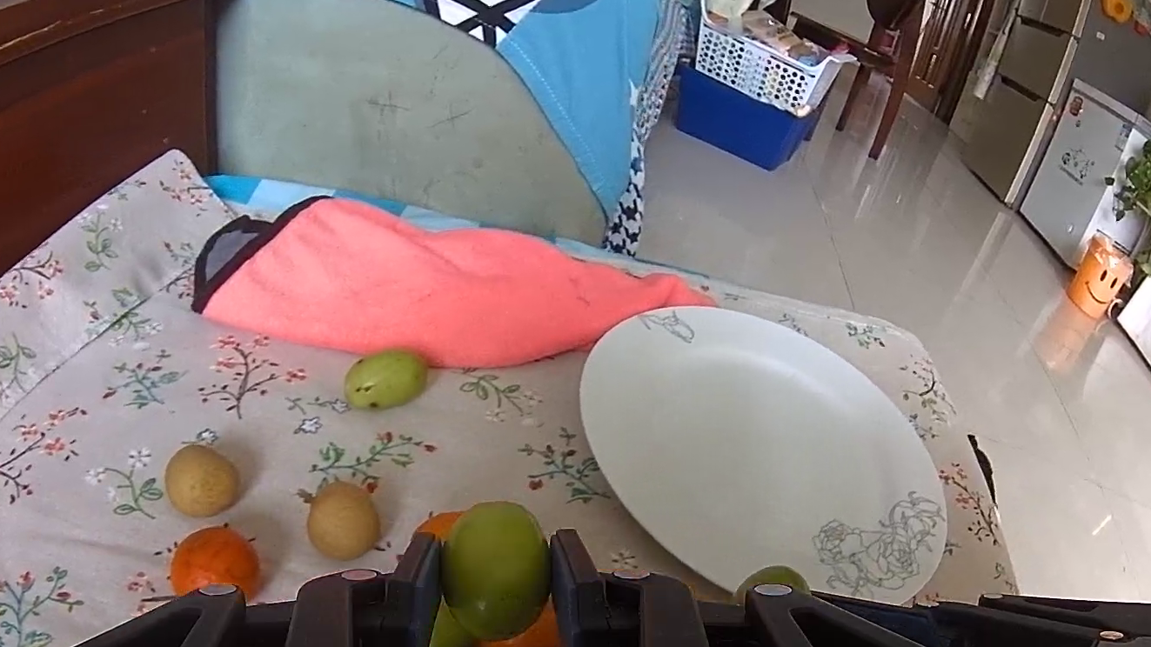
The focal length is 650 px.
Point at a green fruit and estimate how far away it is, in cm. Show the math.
Pixel: (492, 552)
Endpoints: (495, 502), (495, 640)
Size in pixels = 640 − 502 = 138 px
Physical size ≈ 3.1 cm
Distance = focal length × physical size ÷ size in pixels = 650 × 3.1 ÷ 138 = 14.6 cm
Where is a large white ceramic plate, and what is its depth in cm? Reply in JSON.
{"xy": [753, 450], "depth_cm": 30.5}
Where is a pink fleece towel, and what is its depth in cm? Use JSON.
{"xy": [343, 274], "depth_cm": 32.6}
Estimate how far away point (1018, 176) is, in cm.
211.9
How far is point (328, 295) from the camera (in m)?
0.32
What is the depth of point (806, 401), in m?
0.34
